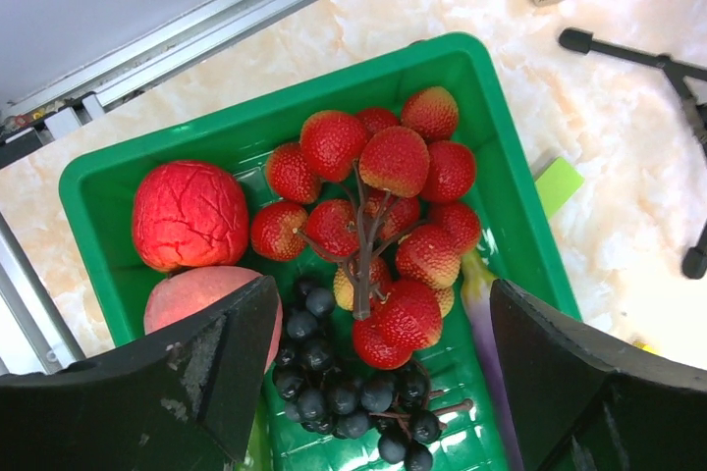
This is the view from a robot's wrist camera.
If the peach gets towed away from the middle of the image, which side goes last, left or right?
A) right
B) left
Answer: A)
To swap the peach and the strawberries, which way should someone at the camera slide the peach, left or right?
A) right
B) left
Answer: A)
Sorting by position in the frame with the lowest in the image listed first, which of the strawberries or the peach comes first?
A) the strawberries
B) the peach
Answer: B)
